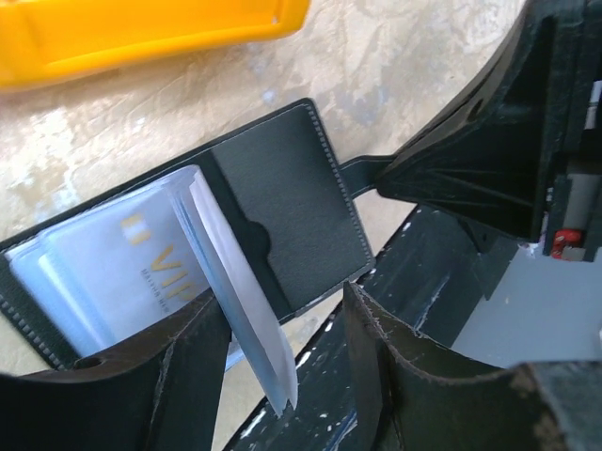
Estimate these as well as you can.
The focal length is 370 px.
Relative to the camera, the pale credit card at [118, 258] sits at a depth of 148 millimetres.
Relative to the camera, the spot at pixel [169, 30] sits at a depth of 126 millimetres.
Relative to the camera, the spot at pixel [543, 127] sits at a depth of 112 millimetres.
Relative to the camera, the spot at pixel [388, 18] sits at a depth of 233 millimetres.
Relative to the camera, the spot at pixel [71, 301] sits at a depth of 140 millimetres.
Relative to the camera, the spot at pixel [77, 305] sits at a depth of 142 millimetres.
